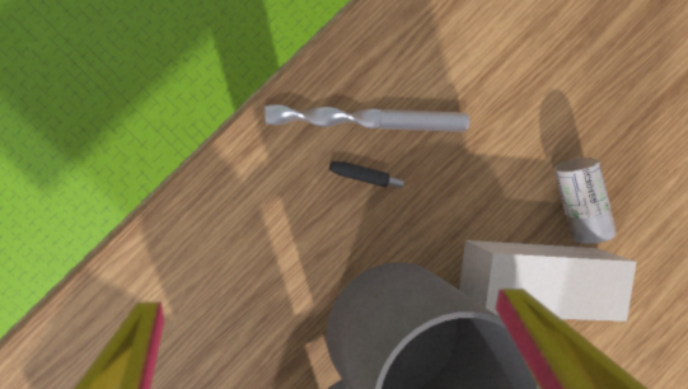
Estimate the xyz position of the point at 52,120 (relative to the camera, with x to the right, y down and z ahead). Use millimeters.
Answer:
(-518, -131, 910)

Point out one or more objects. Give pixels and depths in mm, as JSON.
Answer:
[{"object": "battery", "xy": [585, 201], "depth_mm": 372}, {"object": "mug", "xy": [431, 383], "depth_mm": 381}, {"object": "block", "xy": [551, 277], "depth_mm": 363}, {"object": "plug", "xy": [364, 174], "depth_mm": 341}]

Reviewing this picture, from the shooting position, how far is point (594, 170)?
36.8 cm

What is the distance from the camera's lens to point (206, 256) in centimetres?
32.9

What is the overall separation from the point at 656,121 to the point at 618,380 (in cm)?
37.1

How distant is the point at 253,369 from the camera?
0.350m

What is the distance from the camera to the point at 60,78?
0.903 m

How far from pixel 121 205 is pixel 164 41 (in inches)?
12.23

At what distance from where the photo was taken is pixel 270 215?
1.105 feet

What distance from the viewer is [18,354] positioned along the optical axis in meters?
0.305

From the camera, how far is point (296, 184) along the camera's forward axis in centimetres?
33.9

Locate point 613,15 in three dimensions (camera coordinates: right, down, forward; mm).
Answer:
(174, -118, 384)

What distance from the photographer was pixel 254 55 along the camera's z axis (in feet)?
3.278
